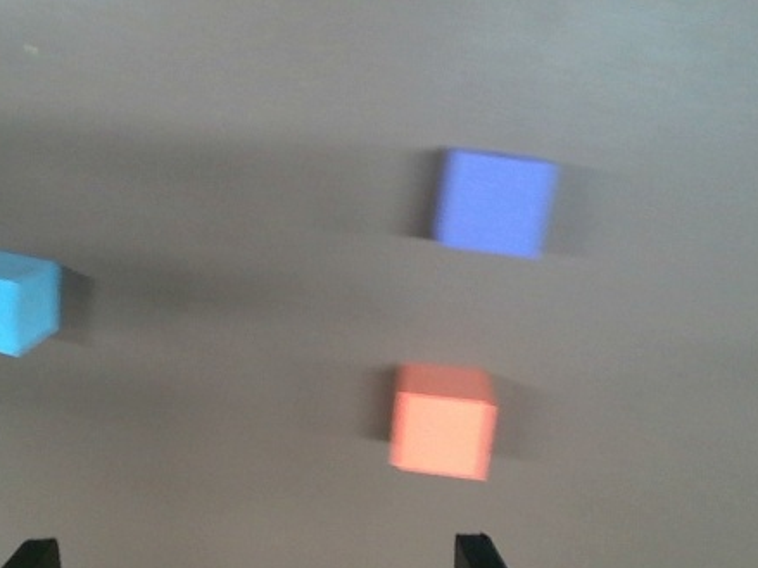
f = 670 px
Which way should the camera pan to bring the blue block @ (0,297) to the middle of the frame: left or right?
Left.
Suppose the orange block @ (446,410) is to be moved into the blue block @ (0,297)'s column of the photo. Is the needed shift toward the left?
Yes.
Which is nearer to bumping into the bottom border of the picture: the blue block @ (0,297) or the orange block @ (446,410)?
The orange block.
